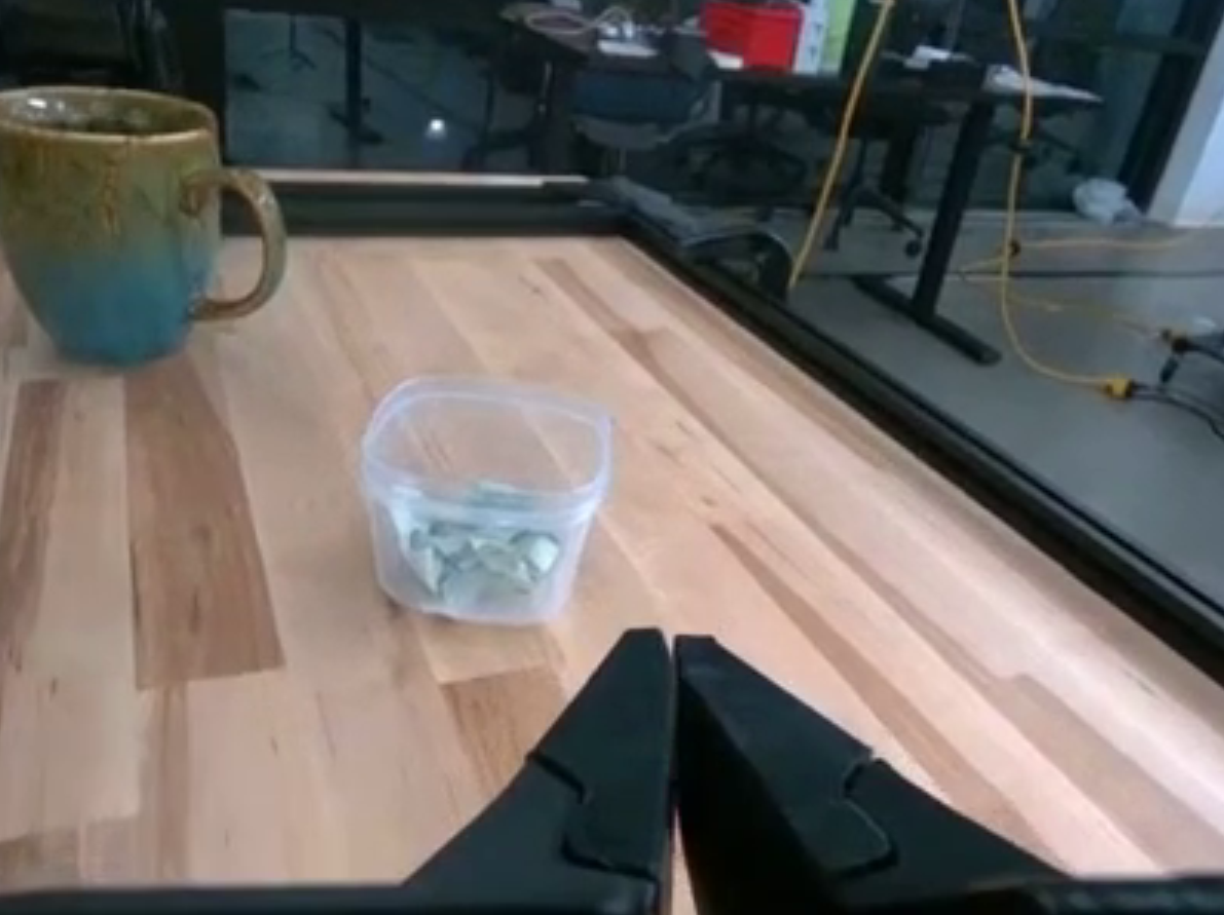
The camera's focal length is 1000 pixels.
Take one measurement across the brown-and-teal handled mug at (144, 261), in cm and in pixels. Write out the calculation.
True size ≈ 13.4 cm
Edges: (113, 90), (161, 354)
Apparent size = sqrt((161 - 113)^2 + (354 - 90)^2) = 268 px
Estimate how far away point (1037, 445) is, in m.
2.62
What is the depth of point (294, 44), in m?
3.52
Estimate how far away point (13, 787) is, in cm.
26.2
